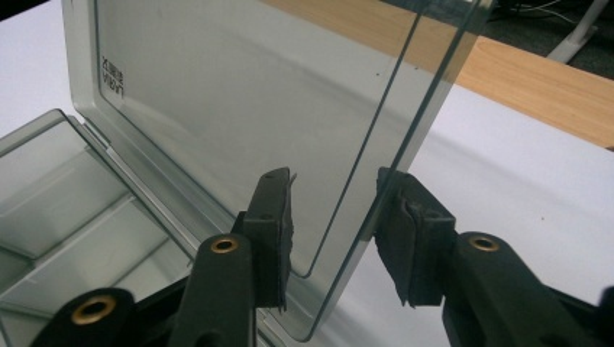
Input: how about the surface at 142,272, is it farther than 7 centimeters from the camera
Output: Yep
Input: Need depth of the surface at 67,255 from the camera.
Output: Around 13.3 centimeters
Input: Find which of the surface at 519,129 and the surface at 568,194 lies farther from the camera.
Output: The surface at 519,129
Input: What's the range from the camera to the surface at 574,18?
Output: Around 131.9 centimeters
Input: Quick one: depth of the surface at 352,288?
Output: Around 15.5 centimeters
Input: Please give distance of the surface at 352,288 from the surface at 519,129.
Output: Around 14.9 centimeters
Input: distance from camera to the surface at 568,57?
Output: Around 120.0 centimeters
